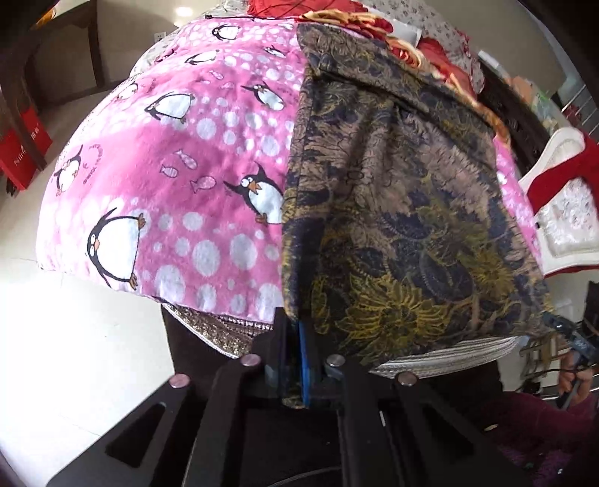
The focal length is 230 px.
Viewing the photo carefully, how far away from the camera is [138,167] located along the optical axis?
0.426 ft

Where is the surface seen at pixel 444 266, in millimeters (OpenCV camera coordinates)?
(156, 10, 193)

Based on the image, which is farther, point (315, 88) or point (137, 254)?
point (315, 88)

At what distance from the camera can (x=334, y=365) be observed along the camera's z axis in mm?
78

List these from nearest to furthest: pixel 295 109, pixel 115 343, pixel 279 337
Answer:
pixel 279 337, pixel 295 109, pixel 115 343

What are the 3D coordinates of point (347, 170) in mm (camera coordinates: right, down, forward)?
(53, -80, 198)

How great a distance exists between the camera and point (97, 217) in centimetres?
11.2

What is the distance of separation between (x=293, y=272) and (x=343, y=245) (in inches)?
2.49

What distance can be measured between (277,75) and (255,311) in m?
0.283

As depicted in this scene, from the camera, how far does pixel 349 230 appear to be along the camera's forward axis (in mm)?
180

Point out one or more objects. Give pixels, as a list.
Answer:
- white tiled floor (75, 336)

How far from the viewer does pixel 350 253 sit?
17.3cm

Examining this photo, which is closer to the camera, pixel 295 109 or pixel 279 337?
pixel 279 337

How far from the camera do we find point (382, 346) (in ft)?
0.497

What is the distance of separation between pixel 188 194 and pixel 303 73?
0.255 metres

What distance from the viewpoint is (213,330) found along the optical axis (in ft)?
0.439

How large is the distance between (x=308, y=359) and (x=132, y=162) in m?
0.172

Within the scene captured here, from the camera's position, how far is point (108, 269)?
0.355ft
